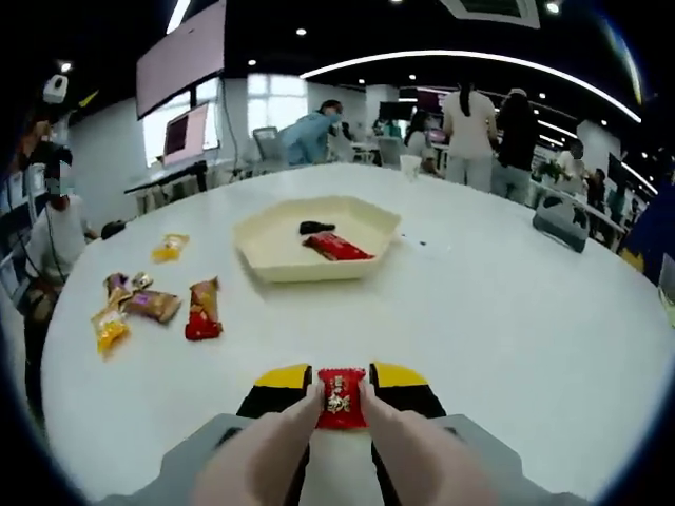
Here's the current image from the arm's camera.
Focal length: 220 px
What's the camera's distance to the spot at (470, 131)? 1.21 m
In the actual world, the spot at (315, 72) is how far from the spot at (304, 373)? 5.72 m
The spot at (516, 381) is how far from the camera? 0.11 m
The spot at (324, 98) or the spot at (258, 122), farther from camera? the spot at (324, 98)
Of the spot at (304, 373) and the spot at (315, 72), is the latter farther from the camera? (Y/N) Y
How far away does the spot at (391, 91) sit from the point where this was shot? 4.71 m
